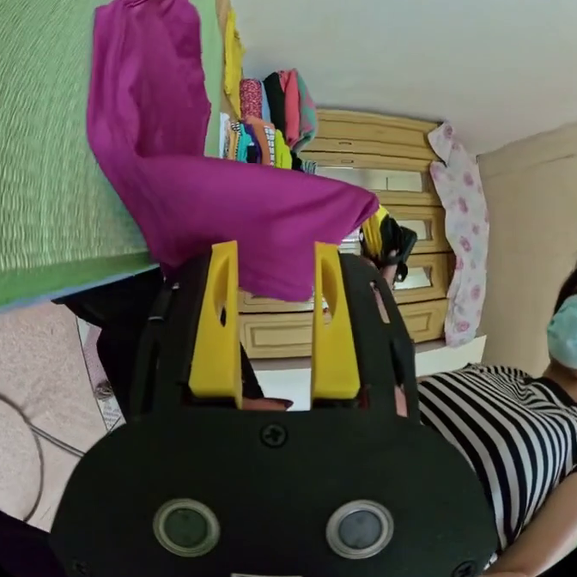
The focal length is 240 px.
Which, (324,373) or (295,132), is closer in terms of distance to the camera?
(324,373)

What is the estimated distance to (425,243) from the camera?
1.657 metres

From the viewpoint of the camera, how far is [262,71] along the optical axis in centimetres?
90.9

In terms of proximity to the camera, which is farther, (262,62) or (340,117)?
(340,117)

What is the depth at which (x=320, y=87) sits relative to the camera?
3.595ft

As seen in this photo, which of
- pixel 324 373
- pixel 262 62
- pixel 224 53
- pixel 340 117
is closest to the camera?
pixel 324 373

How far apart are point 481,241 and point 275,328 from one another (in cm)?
175.7

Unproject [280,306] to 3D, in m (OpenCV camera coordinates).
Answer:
(-0.051, 0.123, 1.604)

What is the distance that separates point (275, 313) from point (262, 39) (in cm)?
153.7

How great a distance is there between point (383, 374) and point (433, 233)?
6.437 feet

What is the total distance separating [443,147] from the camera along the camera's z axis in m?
1.436

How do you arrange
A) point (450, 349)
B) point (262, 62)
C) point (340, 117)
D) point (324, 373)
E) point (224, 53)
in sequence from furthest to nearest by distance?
1. point (450, 349)
2. point (340, 117)
3. point (262, 62)
4. point (224, 53)
5. point (324, 373)

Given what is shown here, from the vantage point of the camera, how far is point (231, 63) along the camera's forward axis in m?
0.588

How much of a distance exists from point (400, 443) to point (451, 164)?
2.126 m

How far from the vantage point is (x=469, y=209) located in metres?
1.539

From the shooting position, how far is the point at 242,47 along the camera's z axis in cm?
71.3

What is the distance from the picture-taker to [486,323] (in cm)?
171.8

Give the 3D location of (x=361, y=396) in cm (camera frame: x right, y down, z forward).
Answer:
(2.2, 3.2, 6.7)

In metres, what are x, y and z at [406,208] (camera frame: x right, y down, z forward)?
(0.868, -0.555, 1.583)

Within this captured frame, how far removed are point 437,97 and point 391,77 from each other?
0.437 meters

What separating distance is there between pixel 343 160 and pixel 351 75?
544 mm

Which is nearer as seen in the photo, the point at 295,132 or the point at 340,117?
the point at 295,132

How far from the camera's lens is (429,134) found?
1.414m
